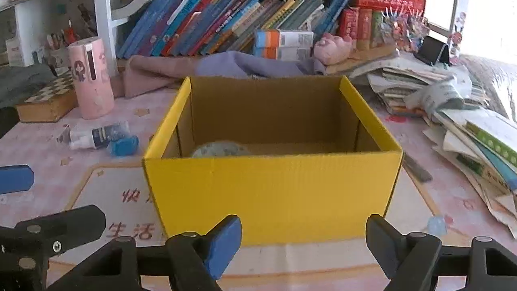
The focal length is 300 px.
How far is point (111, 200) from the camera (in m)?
0.34
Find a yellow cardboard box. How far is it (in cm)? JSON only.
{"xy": [271, 191], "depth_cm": 27.7}
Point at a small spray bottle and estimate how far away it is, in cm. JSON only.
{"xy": [96, 136], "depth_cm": 42.4}
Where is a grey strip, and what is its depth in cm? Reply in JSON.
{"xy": [416, 166], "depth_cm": 45.6}
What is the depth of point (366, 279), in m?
0.29
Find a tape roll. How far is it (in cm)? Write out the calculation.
Location: (219, 148)
Edges: (195, 149), (247, 148)
Size in pixels = sqrt((247 - 195)^2 + (149 - 148)^2) = 52 px
Physical size ≈ 7.1 cm
Depth = focal length * physical size / size in pixels = 300 * 7.1 / 52 = 41.0 cm
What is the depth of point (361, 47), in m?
0.76
